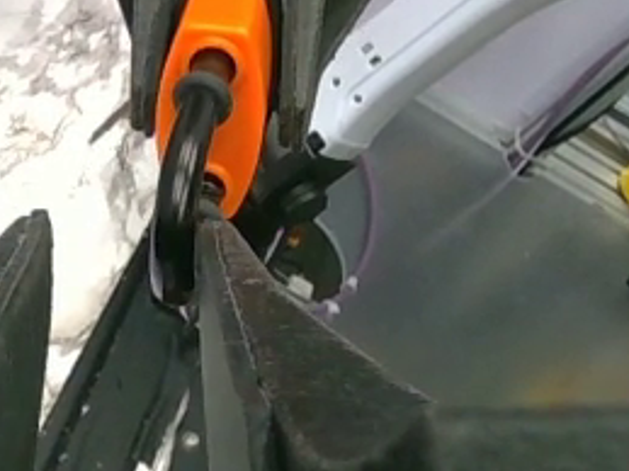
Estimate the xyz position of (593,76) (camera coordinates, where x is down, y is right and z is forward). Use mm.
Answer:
(-149, 254, 912)

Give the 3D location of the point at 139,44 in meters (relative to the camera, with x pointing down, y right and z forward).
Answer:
(-0.040, -0.036, 0.193)

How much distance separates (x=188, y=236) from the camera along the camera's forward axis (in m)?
0.16

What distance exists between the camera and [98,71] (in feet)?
2.52

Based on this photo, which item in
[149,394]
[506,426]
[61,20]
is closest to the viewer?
[506,426]

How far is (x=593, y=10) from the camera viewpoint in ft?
2.89

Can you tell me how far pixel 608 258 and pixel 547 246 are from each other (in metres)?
0.07

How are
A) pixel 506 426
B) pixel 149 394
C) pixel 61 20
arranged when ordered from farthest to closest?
1. pixel 61 20
2. pixel 149 394
3. pixel 506 426

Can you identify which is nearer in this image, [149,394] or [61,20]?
[149,394]

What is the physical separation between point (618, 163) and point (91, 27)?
598mm

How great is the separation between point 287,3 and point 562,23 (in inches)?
29.56

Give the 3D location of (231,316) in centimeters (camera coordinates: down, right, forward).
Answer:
(0.9, -0.9, 10.4)

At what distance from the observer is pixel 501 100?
3.188 ft

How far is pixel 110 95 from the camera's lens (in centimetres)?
76.2

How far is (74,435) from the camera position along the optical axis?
60.8 centimetres

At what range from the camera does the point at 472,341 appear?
833 millimetres

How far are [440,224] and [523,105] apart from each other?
17.1 cm

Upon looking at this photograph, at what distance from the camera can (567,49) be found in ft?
3.00

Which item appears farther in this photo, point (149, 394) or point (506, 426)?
point (149, 394)

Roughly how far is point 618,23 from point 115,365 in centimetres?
54.7

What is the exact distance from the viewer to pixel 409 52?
59.2 centimetres

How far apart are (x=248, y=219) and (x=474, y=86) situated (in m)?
0.39
